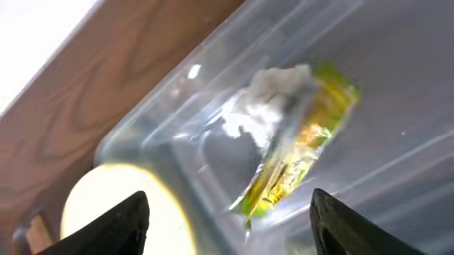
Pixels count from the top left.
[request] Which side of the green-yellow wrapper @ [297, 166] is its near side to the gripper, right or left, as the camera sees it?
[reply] Left.
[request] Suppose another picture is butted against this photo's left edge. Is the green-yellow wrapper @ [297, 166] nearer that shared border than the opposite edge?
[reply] No.
